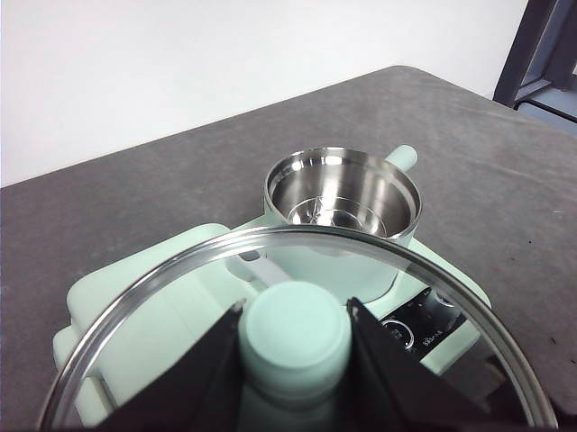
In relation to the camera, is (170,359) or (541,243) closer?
(170,359)

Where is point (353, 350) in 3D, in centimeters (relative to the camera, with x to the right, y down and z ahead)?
(1.5, 3.4, 10.3)

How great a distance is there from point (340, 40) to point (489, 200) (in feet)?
1.530

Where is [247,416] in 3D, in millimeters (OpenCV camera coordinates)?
(-12, 50, 103)

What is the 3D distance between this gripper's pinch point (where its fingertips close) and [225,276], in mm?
275

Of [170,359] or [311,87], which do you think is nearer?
[170,359]

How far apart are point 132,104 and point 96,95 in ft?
0.190

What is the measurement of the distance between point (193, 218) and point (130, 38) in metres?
0.282

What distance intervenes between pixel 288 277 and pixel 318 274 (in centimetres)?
4.1

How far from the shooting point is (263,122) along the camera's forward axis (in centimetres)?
78.3

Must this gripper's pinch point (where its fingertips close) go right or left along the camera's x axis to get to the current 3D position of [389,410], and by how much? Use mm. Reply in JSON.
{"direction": "right", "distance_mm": 17}

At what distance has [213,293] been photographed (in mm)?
372

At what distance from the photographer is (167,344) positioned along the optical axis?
1.089 ft

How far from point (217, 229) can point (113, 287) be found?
118mm

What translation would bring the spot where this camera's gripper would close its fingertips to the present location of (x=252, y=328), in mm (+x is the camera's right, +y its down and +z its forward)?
(-11, -2, -23)

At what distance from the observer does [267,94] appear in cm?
82.8

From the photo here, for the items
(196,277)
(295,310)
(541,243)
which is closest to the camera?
(295,310)

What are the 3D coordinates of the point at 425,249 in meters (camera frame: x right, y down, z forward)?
(0.151, 0.039, 0.477)

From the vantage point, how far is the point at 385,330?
9.8 cm

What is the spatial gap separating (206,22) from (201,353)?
0.678 m

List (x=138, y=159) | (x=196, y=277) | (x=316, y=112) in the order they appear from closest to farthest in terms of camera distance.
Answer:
(x=196, y=277) → (x=138, y=159) → (x=316, y=112)

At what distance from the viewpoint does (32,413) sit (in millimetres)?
367

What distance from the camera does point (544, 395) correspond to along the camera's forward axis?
0.414 feet

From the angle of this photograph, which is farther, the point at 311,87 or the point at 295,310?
the point at 311,87

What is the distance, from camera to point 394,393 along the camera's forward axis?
7.6 cm

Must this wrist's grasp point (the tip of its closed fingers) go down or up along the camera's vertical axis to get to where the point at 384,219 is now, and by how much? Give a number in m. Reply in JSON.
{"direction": "up", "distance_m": 0.027}

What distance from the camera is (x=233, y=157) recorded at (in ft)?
2.254
